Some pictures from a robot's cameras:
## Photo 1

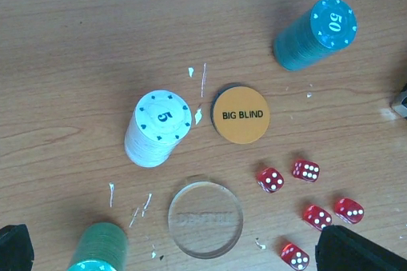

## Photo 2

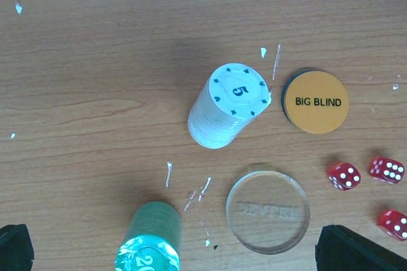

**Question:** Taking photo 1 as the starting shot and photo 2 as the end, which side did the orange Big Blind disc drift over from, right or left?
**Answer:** left

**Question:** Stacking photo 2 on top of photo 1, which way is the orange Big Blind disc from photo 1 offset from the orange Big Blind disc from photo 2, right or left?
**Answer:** left

